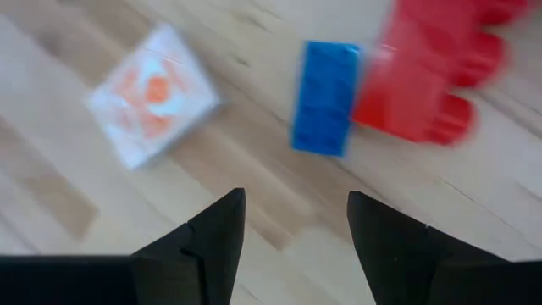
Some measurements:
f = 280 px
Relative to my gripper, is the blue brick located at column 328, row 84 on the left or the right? Right.
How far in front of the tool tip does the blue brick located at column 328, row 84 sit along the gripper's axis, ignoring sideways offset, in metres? Approximately 0.065 metres.
